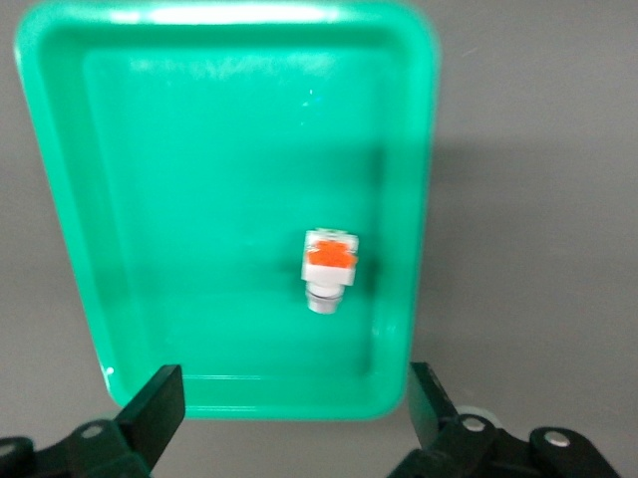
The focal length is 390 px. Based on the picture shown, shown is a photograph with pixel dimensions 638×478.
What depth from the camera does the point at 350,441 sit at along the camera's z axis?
0.400m

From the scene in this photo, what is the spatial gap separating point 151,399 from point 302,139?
207 mm

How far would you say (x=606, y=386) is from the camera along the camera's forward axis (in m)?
0.370

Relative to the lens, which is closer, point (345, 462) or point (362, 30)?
point (362, 30)

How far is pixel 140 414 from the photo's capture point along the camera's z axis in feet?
0.380

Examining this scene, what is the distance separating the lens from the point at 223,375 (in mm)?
367

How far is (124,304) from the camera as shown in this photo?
12.90 inches

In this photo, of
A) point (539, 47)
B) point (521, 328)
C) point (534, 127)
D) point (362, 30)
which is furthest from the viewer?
point (521, 328)

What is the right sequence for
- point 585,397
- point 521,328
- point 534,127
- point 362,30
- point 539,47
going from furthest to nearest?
1. point 585,397
2. point 521,328
3. point 534,127
4. point 539,47
5. point 362,30

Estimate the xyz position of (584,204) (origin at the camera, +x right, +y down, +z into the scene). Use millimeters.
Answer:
(206, -30, 300)

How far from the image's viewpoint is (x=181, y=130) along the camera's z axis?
28.1 cm

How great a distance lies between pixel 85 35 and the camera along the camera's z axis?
0.244 m

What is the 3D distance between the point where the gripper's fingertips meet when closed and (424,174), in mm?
168

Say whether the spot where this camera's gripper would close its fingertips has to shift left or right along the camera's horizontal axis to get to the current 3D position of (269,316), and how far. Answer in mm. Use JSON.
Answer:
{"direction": "left", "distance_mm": 36}

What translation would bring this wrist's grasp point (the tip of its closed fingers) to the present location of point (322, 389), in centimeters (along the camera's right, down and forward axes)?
(1.1, 7.5, 19.6)

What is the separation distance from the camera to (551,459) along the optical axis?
90 millimetres

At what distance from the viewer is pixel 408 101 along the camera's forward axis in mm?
253

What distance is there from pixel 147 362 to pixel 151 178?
6.94 inches

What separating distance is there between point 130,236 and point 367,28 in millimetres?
236

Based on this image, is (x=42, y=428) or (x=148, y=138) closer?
(x=148, y=138)

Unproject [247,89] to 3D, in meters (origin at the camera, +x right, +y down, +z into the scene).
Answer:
(-0.052, -0.108, 0.270)

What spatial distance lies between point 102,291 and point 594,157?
0.393 m

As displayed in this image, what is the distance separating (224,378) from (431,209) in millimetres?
245

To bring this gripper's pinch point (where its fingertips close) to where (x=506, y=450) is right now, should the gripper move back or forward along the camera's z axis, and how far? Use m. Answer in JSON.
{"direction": "back", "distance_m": 0.063}

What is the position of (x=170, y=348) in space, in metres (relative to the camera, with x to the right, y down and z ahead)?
(-0.139, 0.097, 0.355)

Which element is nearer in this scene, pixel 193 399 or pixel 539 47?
pixel 539 47
